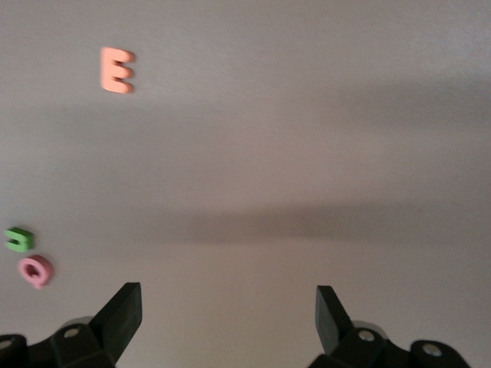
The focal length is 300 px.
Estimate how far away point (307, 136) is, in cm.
22.3
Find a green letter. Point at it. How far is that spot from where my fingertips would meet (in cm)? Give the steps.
Where the fingertips would meet: pixel (229, 299), depth ~ 16.4 cm
Green letter: pixel (18, 239), depth ~ 30.6 cm
Ahead = object depth - fingertip depth = 30.6 - 16.4 = 14.2 cm
Right of the fingertips ~ -22.7 cm
Down from the fingertips ~ -0.8 cm
Total distance = sqrt(ahead**2 + right**2 + down**2) = sqrt(14.2**2 + (-22.7)**2 + (-0.8)**2) = 26.8 cm
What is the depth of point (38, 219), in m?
0.300
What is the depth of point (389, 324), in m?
0.264
